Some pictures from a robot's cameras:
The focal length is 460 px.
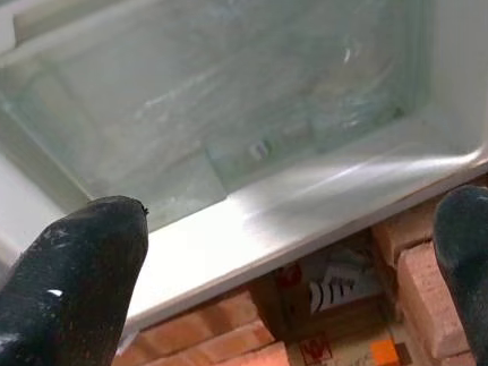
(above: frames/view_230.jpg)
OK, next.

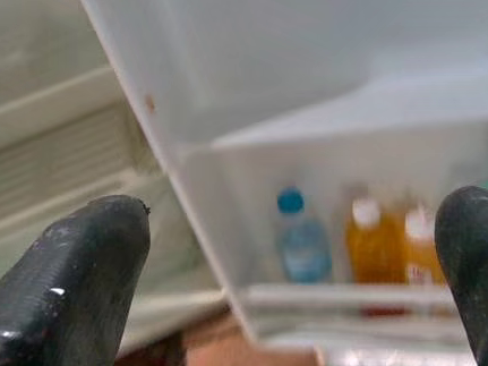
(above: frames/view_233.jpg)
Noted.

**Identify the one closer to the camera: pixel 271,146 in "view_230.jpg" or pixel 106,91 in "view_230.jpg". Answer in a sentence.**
Between pixel 106,91 in "view_230.jpg" and pixel 271,146 in "view_230.jpg", the nearer to the camera turns out to be pixel 106,91 in "view_230.jpg".

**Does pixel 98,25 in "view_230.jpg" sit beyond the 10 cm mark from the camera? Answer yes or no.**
Yes

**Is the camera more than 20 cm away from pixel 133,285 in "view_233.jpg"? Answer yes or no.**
No

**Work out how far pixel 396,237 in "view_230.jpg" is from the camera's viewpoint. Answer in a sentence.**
Pixel 396,237 in "view_230.jpg" is at a depth of 45.0 cm.

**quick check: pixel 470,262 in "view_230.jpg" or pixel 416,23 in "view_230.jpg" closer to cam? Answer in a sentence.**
Looking at pixel 470,262 in "view_230.jpg" and pixel 416,23 in "view_230.jpg", the camera sits closer to pixel 470,262 in "view_230.jpg".

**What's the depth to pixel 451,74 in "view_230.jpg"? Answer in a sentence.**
Pixel 451,74 in "view_230.jpg" sits 41.9 cm from the camera.

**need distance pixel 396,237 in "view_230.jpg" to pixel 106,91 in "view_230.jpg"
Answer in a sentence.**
Going straight from pixel 396,237 in "view_230.jpg" to pixel 106,91 in "view_230.jpg" covers 29.9 cm.

